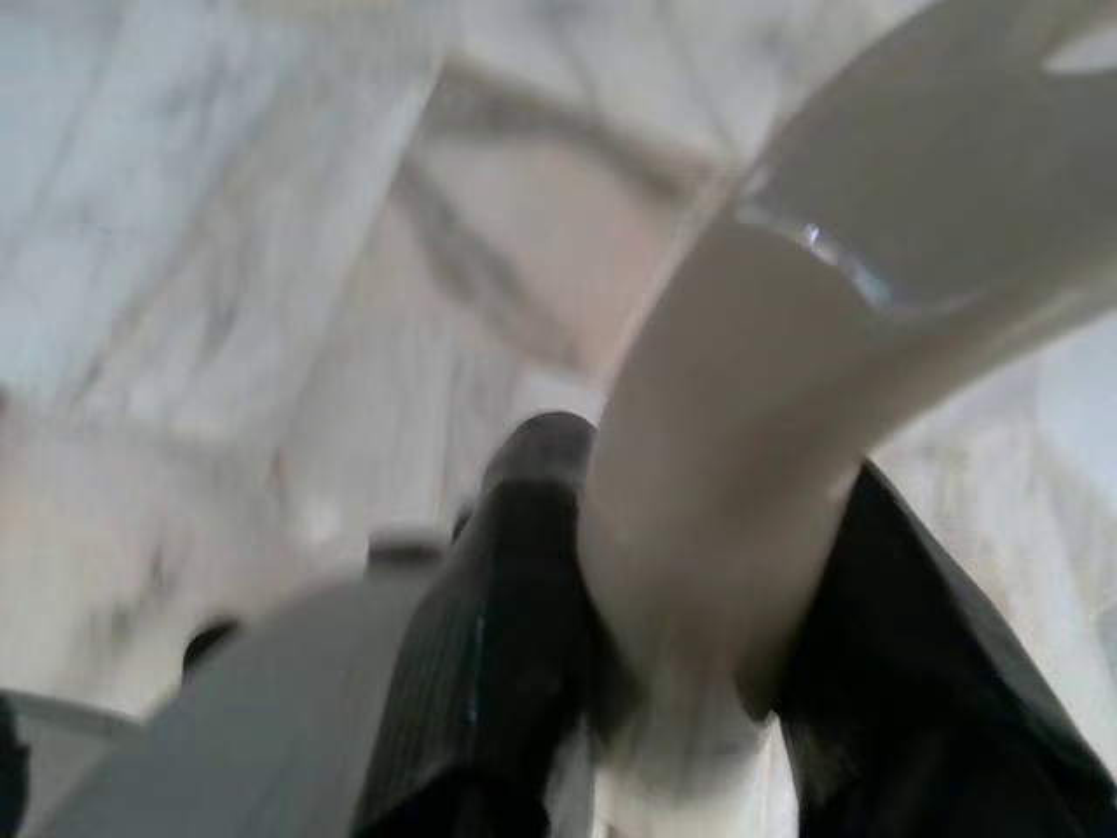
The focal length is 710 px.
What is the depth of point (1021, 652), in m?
0.06
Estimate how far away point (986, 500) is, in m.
0.68
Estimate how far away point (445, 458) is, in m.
0.65
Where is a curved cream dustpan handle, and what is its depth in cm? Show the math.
Position in the image: (920, 231)
Opposite edges: (607, 620), (1061, 78)
Apparent size = sqrt((1061 - 607)^2 + (620 - 78)^2) = 707 px
Real size: about 6.3 cm
Distance from the camera = focal length * real size / apparent size = 710 * 6.3 / 707 = 6.3 cm
